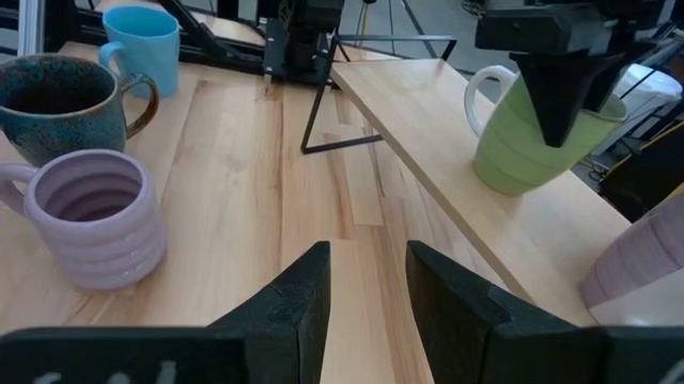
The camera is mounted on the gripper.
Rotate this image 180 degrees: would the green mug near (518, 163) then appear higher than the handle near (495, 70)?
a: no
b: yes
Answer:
b: yes
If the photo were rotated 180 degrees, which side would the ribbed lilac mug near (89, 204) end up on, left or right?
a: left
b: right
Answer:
b: right
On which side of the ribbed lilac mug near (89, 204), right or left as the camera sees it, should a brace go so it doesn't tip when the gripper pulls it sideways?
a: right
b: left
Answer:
a: right
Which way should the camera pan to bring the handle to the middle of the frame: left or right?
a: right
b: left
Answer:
a: right
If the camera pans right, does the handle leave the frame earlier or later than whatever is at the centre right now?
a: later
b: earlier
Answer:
a: later
